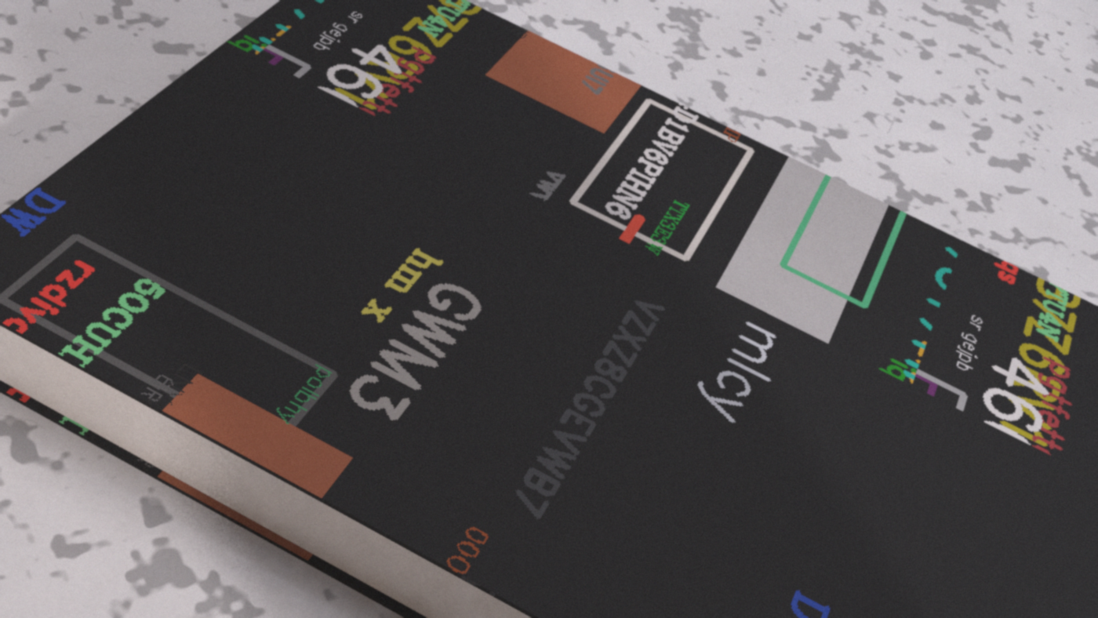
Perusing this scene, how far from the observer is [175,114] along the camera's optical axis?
0.258 m

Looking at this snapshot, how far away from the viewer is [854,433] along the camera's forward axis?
24.4 cm

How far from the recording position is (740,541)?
0.220 meters

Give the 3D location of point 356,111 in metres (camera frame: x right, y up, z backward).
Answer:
(-0.039, 0.040, -0.271)

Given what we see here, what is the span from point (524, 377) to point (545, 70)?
9.1 centimetres

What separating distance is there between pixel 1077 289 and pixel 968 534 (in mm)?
111

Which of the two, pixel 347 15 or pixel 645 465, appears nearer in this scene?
pixel 645 465

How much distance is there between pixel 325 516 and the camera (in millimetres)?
211

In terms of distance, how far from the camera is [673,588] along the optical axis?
0.690ft

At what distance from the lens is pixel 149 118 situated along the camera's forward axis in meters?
0.255

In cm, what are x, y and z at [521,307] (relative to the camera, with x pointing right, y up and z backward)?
(-0.5, 0.0, -24.5)

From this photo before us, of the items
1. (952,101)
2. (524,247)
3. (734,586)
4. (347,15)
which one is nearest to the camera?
(734,586)

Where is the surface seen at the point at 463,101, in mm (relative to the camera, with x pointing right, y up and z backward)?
(-18, 43, -282)

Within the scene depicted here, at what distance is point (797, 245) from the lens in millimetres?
277

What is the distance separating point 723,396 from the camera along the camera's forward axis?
0.793ft

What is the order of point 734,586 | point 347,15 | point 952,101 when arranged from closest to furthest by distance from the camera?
point 734,586, point 347,15, point 952,101

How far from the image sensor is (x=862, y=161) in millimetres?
336

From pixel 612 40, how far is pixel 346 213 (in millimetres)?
121

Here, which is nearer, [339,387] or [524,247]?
[339,387]

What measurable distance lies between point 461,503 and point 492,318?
4.1 centimetres

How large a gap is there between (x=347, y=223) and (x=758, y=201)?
0.291 ft

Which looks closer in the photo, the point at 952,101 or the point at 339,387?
the point at 339,387

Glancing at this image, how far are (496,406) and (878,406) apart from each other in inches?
2.89
